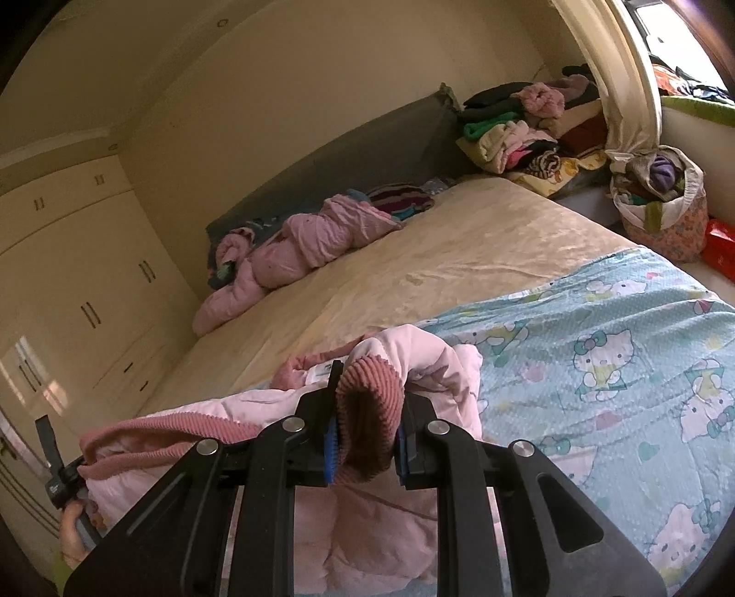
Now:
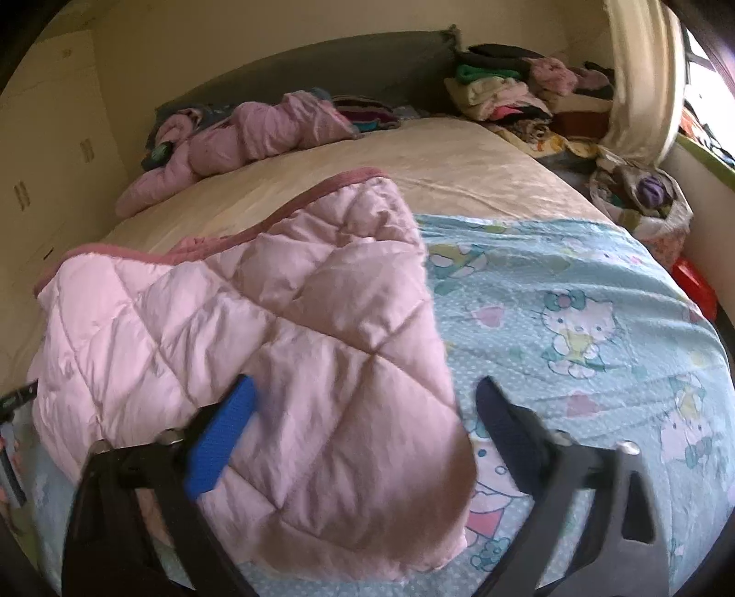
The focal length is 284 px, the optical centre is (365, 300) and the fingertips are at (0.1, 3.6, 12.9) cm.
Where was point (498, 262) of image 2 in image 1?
[536, 329]
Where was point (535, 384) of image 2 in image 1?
[571, 414]
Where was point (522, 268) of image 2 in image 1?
[554, 328]
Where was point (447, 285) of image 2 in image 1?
[503, 358]
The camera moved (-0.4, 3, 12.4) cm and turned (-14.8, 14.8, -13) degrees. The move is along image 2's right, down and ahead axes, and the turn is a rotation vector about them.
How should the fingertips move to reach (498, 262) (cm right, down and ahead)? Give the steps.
In image 1: (536, 329)
Lens distortion: too large to triangulate
Depth by eye ~ 29.8 cm
Right of the camera ~ 15.2 cm
Down from the camera ~ -4.4 cm
Offset = (right, down, depth) - fingertips = (15.2, -4.4, 29.8) - (0.1, 3.6, 12.9) = (15.1, -8.0, 16.9) cm
Is that point where the fingertips would close? no
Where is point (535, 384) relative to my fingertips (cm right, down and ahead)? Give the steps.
In image 1: (571, 414)
Lens distortion: too large to triangulate
Depth by eye ~ 19.5 cm
Right of the camera ~ 13.9 cm
Down from the camera ~ 6.8 cm
Offset = (right, down, depth) - fingertips = (13.9, 6.8, 19.5) - (0.1, 3.6, 12.9) = (13.8, 3.2, 6.6) cm
Is that point where the fingertips would close? no
